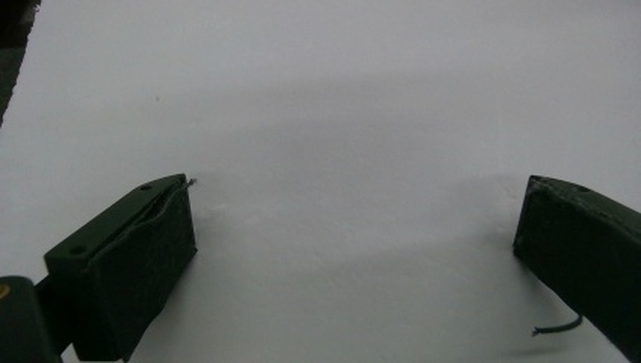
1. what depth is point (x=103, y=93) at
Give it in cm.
13
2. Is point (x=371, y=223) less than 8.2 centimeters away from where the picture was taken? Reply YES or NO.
NO
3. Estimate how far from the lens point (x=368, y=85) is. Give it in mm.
127
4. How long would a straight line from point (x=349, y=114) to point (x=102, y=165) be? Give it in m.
0.08
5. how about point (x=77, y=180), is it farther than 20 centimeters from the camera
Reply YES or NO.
NO
